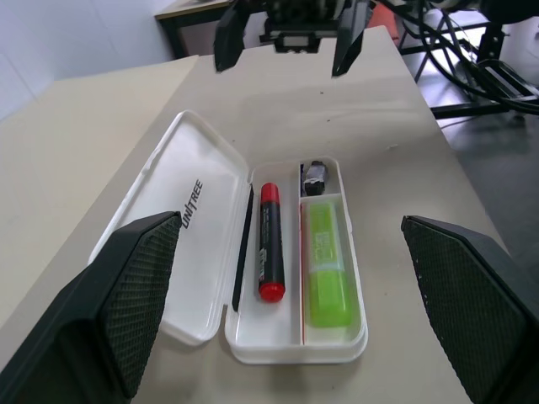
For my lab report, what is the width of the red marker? roughly 0.6 in
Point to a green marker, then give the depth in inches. 328,265, 8.7 in
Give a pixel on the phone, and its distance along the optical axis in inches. I can't spot any phone.
